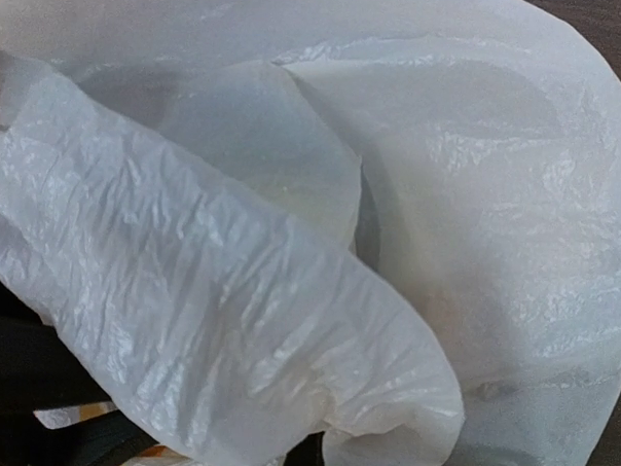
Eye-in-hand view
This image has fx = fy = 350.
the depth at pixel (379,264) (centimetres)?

11.3

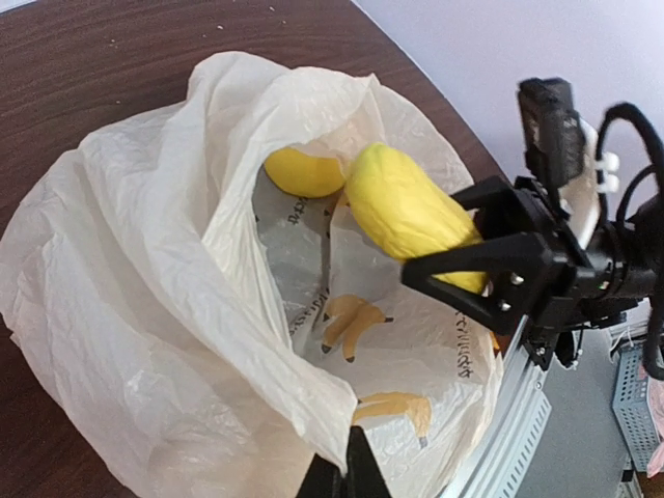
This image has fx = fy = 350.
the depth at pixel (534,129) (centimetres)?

14.9

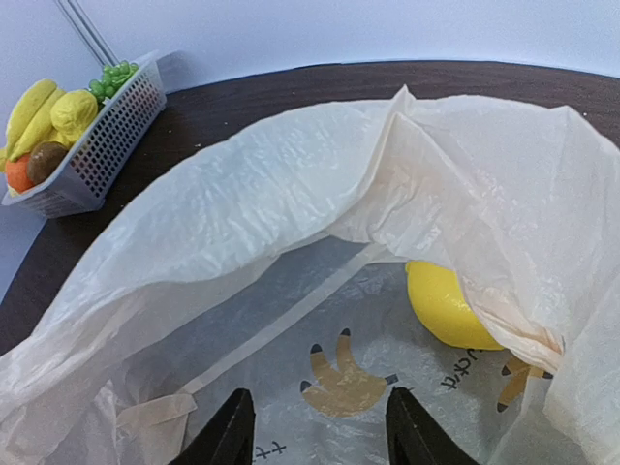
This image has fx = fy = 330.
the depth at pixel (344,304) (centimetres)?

22.8

